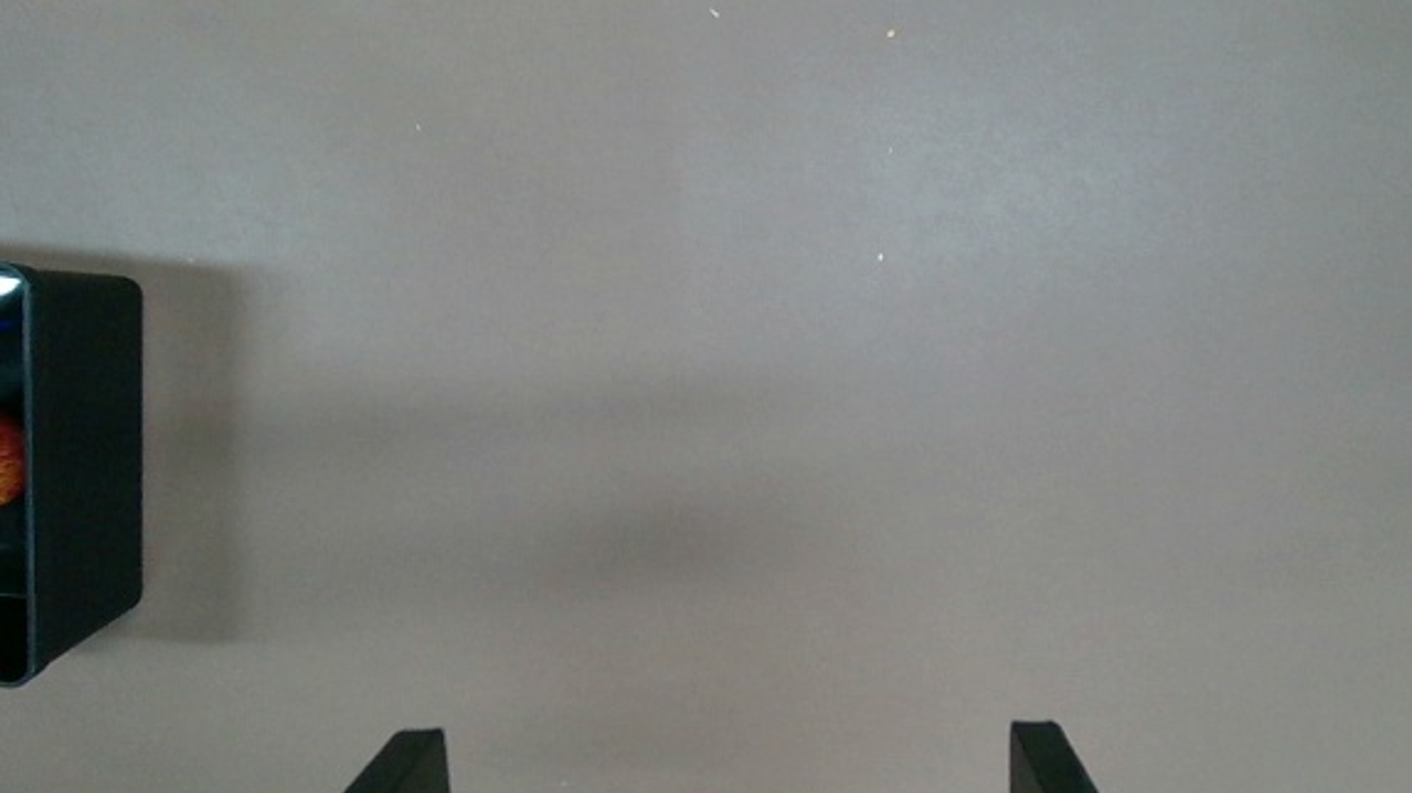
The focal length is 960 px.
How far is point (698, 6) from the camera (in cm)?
58.2
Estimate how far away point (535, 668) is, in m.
0.638
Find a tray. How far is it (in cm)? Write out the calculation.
Position in the image: (72, 469)
Opposite edges: (71, 274), (71, 648)
Span in pixels = 648 − 274 = 374 px
Physical span ≈ 22.2 cm
Depth = focal length × physical span ÷ span in pixels = 960 × 22.2 ÷ 374 = 57.0 cm
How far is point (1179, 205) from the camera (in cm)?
58.9
